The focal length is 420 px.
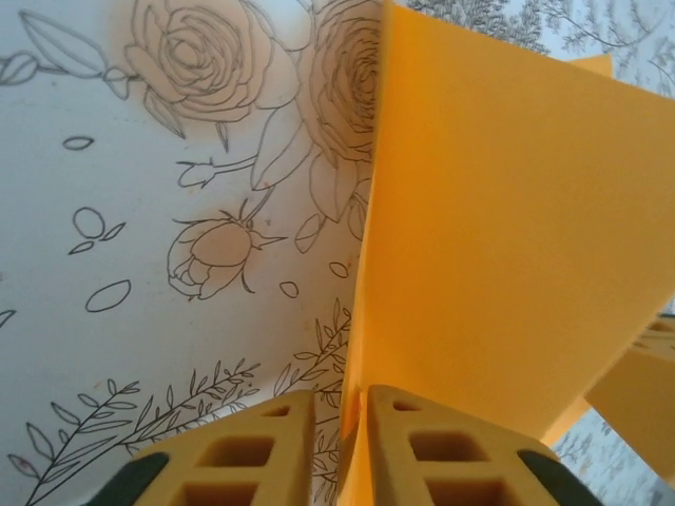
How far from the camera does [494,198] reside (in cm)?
9.7

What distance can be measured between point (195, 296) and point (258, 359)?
0.079 ft

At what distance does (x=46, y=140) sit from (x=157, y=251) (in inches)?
1.01

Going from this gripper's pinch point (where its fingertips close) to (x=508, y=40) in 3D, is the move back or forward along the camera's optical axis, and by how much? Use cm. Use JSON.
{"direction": "forward", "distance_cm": 4.3}

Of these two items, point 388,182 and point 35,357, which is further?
point 388,182

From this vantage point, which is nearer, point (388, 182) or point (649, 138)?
point (649, 138)

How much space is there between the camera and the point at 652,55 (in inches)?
8.56

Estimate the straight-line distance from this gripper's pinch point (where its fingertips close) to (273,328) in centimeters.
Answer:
2.5

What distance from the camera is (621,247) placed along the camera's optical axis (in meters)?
0.087

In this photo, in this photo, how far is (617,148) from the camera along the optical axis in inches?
3.29

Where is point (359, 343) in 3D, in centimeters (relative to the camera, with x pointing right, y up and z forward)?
(0.8, -2.6, 12.1)

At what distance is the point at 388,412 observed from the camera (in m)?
0.077

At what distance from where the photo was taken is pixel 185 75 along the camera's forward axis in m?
0.077

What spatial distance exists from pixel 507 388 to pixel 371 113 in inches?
3.03

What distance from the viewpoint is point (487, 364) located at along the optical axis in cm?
10.3

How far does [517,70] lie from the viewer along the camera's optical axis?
3.57 inches

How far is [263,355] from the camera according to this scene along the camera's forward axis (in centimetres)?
10.1

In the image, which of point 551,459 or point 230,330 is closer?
point 551,459

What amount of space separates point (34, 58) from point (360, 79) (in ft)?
0.219

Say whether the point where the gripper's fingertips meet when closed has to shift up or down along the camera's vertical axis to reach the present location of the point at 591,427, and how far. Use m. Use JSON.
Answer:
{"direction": "down", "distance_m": 0.090}

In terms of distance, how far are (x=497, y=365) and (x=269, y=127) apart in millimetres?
78

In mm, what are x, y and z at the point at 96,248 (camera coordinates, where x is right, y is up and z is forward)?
(-42, 1, 74)

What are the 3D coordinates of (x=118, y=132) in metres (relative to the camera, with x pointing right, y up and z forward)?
(-0.037, 0.021, 0.072)

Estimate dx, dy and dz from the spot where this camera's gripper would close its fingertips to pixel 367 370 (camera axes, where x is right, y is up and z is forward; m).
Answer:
(0.008, 0.000, 0.028)

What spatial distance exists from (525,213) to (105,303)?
0.090m
